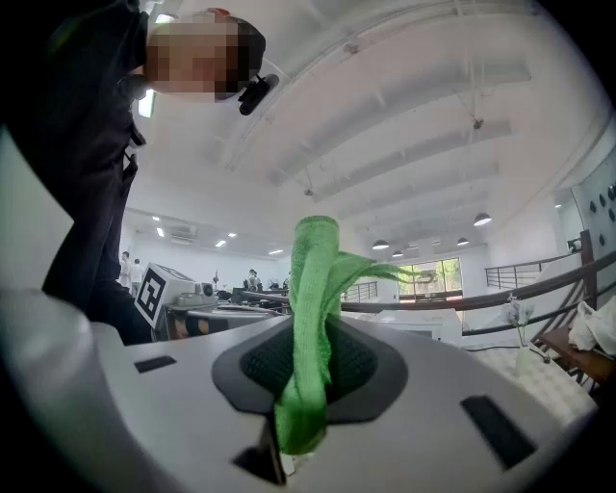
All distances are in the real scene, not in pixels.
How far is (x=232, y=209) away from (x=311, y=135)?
207.8 cm

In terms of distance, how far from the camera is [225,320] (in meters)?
0.129

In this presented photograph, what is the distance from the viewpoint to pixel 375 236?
19.192 feet

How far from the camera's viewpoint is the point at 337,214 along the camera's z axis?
5.040 metres

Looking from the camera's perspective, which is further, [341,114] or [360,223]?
[360,223]

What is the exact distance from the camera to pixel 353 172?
10.782 feet

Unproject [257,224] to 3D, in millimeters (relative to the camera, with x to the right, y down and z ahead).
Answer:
(-1181, -446, 3122)

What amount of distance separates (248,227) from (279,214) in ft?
2.979

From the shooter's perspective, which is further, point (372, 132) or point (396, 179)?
point (396, 179)

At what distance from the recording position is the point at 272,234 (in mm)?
3397

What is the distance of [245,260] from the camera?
540.3cm

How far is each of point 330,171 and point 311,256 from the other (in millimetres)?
3596

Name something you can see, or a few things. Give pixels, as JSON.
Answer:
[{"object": "cloth", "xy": [311, 317]}]

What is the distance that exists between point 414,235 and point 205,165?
24.088 ft

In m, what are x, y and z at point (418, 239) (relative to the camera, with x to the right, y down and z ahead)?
(4.744, -0.243, 5.563)

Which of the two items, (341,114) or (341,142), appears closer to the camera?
(341,114)

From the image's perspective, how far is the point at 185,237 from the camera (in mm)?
4229

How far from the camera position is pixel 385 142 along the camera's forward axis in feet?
7.880
